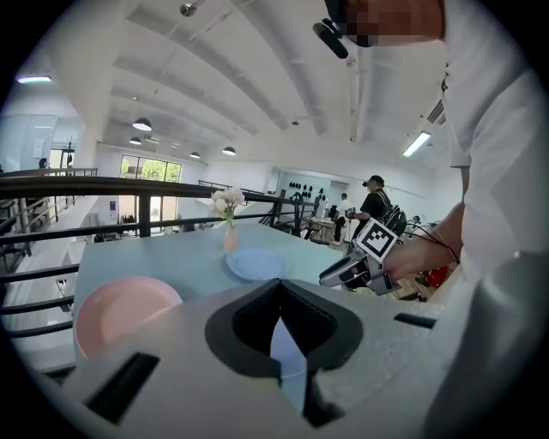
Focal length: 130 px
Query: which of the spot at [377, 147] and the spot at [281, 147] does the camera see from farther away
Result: the spot at [281, 147]
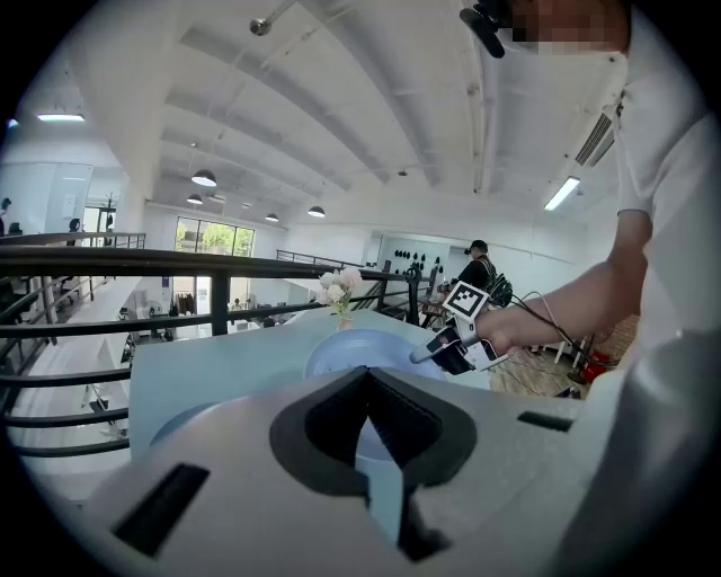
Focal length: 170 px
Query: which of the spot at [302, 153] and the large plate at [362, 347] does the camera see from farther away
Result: the spot at [302, 153]
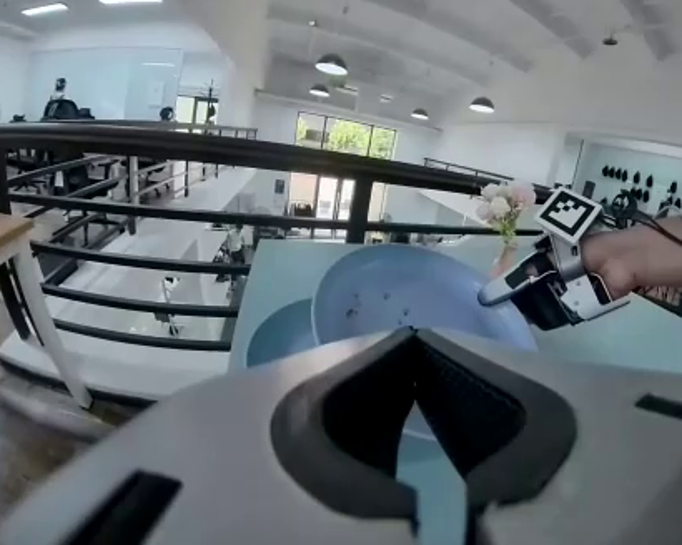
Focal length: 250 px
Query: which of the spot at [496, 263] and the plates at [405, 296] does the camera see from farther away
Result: the spot at [496, 263]
